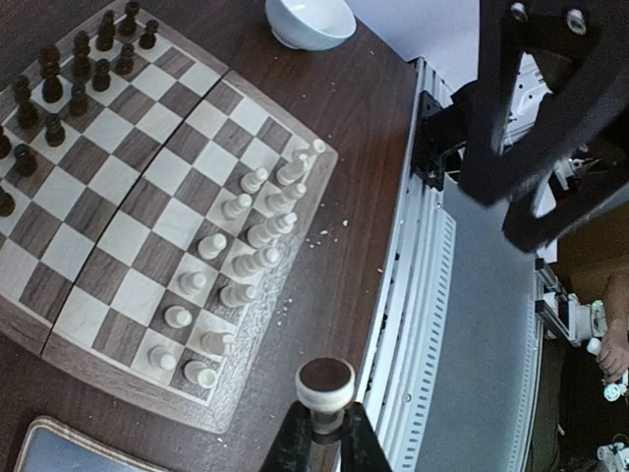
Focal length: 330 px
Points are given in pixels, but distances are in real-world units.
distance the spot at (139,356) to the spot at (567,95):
25 cm.
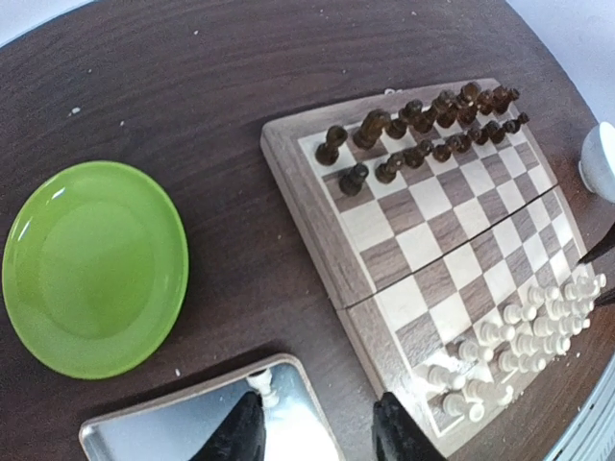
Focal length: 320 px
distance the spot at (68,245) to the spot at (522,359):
34 cm.
